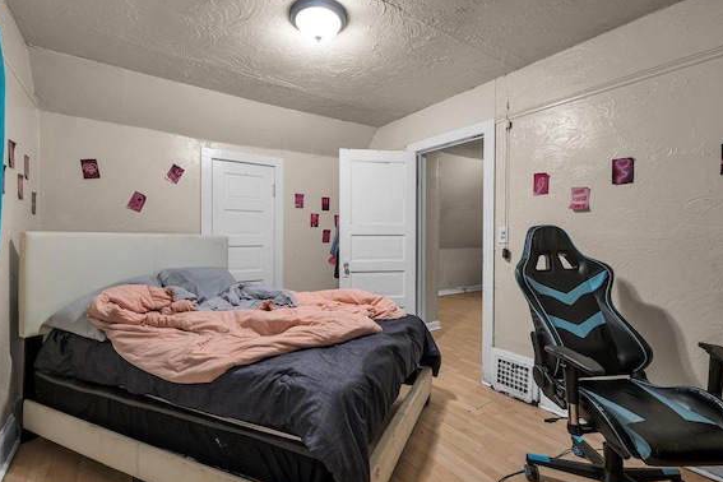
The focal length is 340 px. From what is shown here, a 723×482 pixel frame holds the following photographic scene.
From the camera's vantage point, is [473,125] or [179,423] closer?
[179,423]

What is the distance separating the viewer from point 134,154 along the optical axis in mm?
2907

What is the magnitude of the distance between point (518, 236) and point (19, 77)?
3.51 metres

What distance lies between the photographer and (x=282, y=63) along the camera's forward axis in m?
2.46

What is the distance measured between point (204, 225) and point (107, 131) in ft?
3.56

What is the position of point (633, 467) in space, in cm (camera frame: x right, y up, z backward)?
(136, -114, -176)

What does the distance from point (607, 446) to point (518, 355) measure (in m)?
1.10

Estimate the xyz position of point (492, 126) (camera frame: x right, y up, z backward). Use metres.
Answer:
(1.05, 0.91, -2.74)

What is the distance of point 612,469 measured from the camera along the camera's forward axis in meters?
1.47

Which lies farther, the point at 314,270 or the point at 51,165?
the point at 314,270

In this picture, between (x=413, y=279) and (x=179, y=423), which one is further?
(x=413, y=279)

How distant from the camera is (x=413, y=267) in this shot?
355 centimetres

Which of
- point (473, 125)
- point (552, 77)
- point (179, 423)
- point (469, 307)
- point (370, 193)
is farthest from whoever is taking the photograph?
point (469, 307)

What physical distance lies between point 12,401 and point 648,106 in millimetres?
4006

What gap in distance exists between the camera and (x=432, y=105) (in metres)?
3.28

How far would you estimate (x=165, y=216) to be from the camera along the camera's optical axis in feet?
10.1

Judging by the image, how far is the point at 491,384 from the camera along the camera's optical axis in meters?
2.73

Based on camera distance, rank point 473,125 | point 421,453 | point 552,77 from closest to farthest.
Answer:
1. point 421,453
2. point 552,77
3. point 473,125

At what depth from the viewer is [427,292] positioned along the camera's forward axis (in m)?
4.17

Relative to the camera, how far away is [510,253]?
268 centimetres

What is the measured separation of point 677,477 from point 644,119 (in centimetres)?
183

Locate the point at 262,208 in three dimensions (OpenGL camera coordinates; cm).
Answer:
(-108, 35, -364)

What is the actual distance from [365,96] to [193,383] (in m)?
2.64
